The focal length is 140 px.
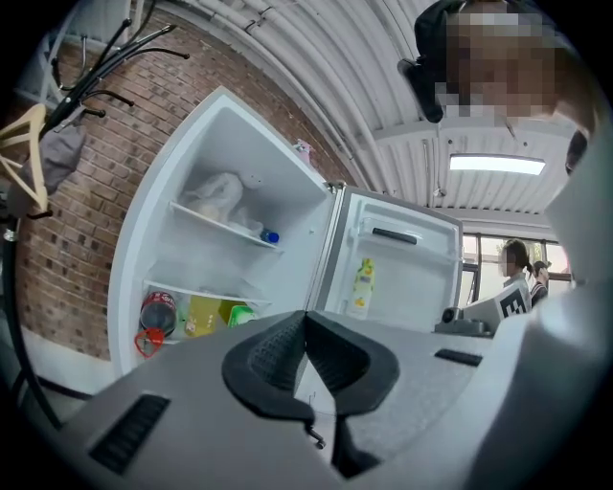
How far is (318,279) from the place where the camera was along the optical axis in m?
0.421

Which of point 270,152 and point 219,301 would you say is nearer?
point 270,152

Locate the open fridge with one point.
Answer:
(168, 192)

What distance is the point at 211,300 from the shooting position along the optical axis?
1.314ft

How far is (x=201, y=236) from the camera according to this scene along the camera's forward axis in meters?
0.557

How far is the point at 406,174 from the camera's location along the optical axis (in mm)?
1779

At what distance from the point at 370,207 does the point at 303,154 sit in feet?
1.128

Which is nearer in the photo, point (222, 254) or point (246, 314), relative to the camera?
point (246, 314)

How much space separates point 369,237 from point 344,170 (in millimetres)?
1556

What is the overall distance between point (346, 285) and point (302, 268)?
0.162 meters

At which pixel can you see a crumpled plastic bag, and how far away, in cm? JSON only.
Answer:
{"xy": [213, 194], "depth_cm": 44.3}

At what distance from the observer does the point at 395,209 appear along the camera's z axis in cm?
41.8

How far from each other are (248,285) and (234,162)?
0.522 meters

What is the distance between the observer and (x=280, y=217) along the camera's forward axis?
2.104 ft

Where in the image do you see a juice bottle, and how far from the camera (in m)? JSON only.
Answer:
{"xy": [361, 285], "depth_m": 0.344}

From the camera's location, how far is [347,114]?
3.547ft

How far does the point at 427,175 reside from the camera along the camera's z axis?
1.629 meters

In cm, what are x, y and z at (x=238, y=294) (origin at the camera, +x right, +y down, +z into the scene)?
(-34.6, 26.6, 67.0)

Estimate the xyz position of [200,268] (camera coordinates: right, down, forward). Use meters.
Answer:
(-0.472, 0.119, 0.559)

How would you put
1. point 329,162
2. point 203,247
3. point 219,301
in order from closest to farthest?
point 219,301 < point 203,247 < point 329,162
